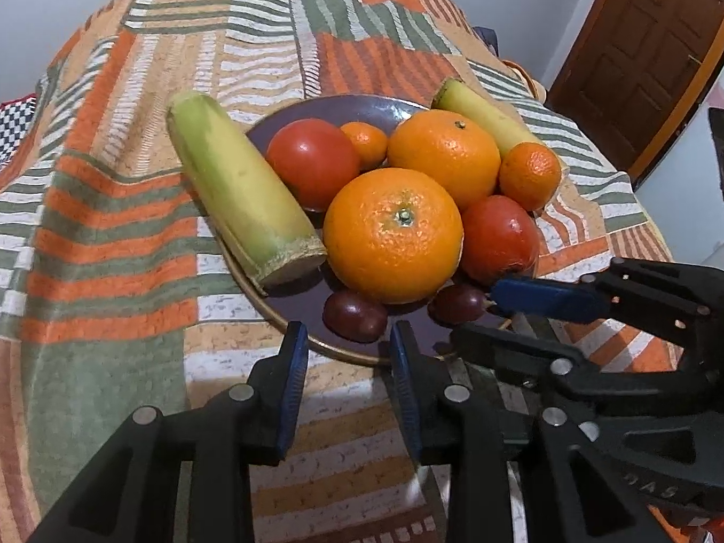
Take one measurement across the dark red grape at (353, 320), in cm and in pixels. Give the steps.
True size ≈ 1.9 cm
Edge pixels: (345, 338), (364, 297)
Size in pixels = sqrt((364 - 345)^2 + (338 - 297)^2) = 45 px
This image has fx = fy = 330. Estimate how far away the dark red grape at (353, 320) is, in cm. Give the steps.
Depth = focal length * true size / size in pixels = 330 * 1.9 / 45 = 13.9 cm
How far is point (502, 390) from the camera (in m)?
0.136
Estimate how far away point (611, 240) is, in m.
0.218
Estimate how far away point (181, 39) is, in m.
0.252
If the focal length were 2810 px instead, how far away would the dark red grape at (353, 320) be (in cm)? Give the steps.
Depth = focal length * true size / size in pixels = 2810 * 1.9 / 45 = 118.6 cm
